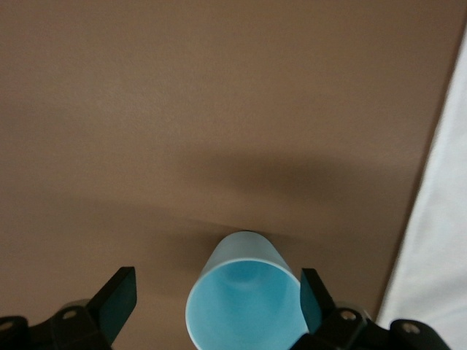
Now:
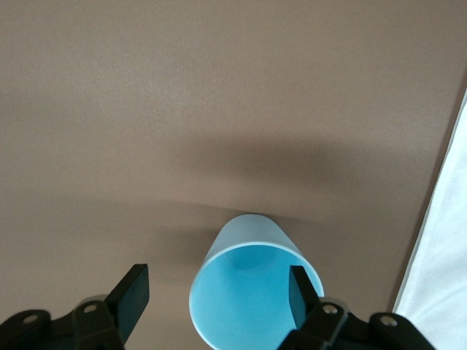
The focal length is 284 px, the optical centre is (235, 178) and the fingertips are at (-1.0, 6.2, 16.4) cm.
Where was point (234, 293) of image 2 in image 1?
[229, 307]
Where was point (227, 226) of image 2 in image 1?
[224, 241]
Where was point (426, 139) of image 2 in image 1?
[408, 159]
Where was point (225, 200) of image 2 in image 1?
[222, 215]
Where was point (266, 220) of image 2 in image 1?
[261, 238]
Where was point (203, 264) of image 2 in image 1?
[200, 277]
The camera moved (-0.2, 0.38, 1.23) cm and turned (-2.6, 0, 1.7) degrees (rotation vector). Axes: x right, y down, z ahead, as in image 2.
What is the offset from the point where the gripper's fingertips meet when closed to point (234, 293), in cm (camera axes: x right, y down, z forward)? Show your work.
Same point in image 1: (229, 307)
Lens distortion: small
With the camera's turn undone = (229, 307) rotated by (2.6, 0, -1.7) degrees = (233, 292)
Disparity in x = 233 - 234 = -1 px, too small to triangulate
Depth by eye ≈ 20.4 cm
Right of the camera = (x - centre x) · depth / focal length = (234 - 235) · 20.4 / 284 = -0.1 cm
Down from the camera = (y - centre y) · depth / focal length = (293 - 178) · 20.4 / 284 = 8.3 cm
Offset = (right, down, depth) - fingertips = (-0.1, 8.3, 20.4) - (-1.0, 6.2, 16.4) = (0.9, 2.1, 4.0) cm
Between the fingers? no
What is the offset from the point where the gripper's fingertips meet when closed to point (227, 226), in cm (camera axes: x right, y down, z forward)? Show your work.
Same point in image 1: (224, 241)
Lens distortion: small
With the camera's turn undone = (224, 241) rotated by (2.6, 0, -1.7) degrees = (226, 228)
Disparity in y = 228 - 226 = 2 px, too small to triangulate
Depth by eye ≈ 21.6 cm
Right of the camera = (x - centre x) · depth / focal length = (227 - 235) · 21.6 / 284 = -0.6 cm
Down from the camera = (y - centre y) · depth / focal length = (226 - 178) · 21.6 / 284 = 3.7 cm
Offset = (right, down, depth) - fingertips = (-0.6, 3.7, 21.6) - (-1.0, 6.2, 16.4) = (0.4, -2.5, 5.2) cm
Between the fingers? no
